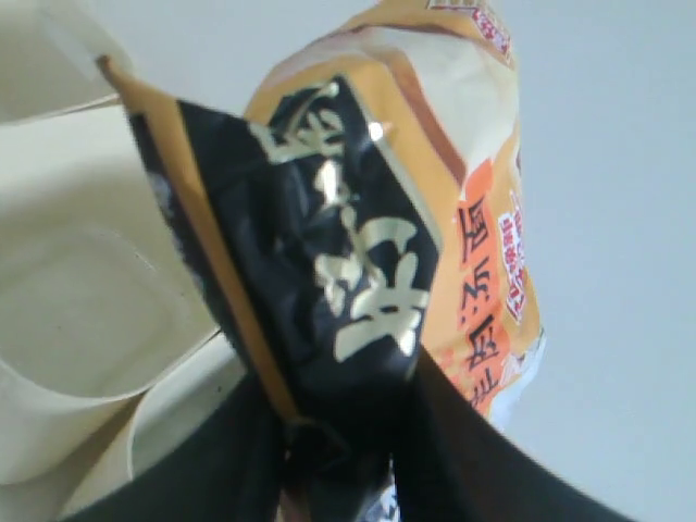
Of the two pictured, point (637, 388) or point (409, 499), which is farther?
point (637, 388)

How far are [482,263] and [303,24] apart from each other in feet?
1.187

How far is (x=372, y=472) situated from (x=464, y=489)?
0.029 metres

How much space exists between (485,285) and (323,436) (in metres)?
0.070

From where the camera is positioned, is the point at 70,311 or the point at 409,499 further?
the point at 70,311

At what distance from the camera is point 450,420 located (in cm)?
8.4

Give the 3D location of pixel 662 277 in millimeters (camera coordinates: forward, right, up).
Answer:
(363, 212, -27)

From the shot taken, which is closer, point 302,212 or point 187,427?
point 302,212

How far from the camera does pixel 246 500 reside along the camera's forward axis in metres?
0.068

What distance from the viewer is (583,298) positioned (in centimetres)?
38.4

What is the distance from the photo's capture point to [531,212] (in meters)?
0.388

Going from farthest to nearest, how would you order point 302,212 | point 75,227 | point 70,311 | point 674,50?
point 75,227
point 70,311
point 674,50
point 302,212

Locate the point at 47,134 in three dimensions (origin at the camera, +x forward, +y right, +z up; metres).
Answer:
(0.369, -0.204, 0.071)

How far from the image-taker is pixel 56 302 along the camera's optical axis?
1.428 ft

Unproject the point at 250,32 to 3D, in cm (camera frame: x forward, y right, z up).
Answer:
(45.5, -8.1, 17.4)

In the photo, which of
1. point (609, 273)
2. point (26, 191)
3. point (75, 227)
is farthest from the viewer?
point (75, 227)

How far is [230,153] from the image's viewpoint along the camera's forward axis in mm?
70

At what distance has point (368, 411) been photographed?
0.276 feet

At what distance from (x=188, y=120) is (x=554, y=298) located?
37.3cm

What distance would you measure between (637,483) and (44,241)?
0.512 meters

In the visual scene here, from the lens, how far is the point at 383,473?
0.310 ft

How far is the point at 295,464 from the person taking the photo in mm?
91

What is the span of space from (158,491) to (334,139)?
53mm
